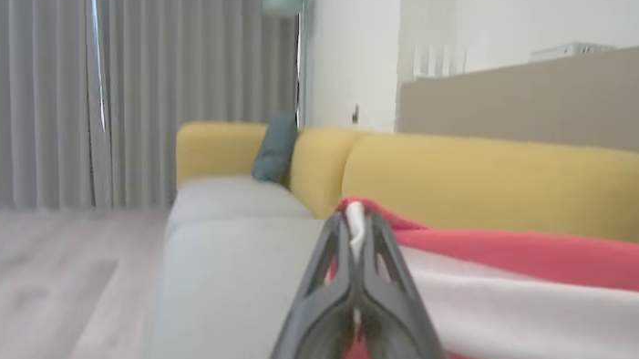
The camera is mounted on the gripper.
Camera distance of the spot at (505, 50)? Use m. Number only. 1.64
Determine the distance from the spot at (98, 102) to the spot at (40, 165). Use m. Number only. 0.62
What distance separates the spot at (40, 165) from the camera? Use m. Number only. 3.38
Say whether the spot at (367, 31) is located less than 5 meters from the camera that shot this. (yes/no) Yes
